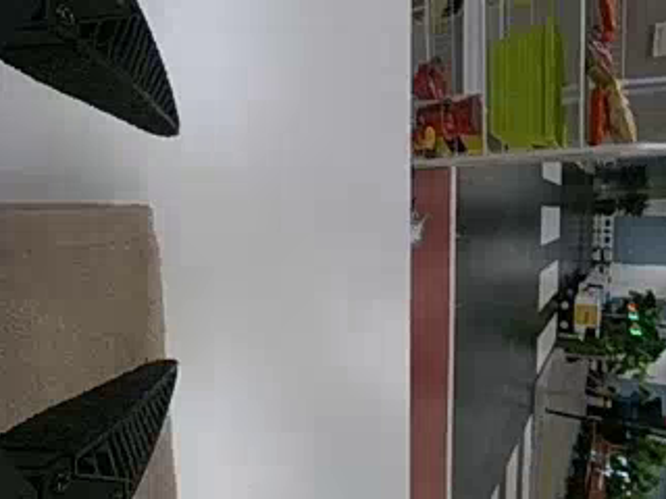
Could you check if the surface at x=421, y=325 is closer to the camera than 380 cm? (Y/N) Y
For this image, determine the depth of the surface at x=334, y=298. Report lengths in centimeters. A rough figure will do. Its depth is about 44 cm.
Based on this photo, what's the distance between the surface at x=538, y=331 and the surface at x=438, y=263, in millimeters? ~4001 mm
